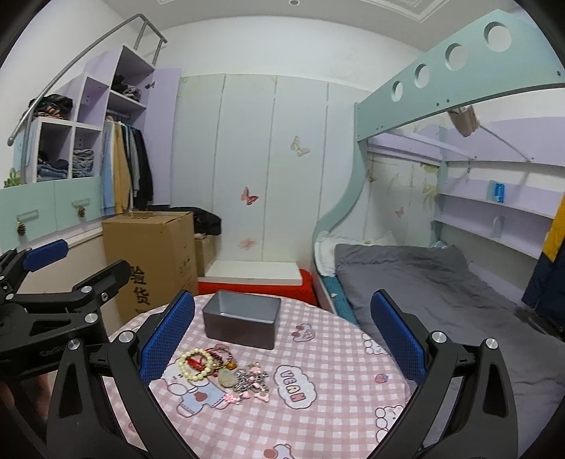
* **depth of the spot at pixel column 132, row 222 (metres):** 0.84
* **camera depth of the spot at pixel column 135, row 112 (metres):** 1.23
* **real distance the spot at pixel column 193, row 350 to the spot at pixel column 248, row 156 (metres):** 1.37
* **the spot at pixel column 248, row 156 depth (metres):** 1.48
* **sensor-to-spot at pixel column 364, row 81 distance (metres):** 1.39
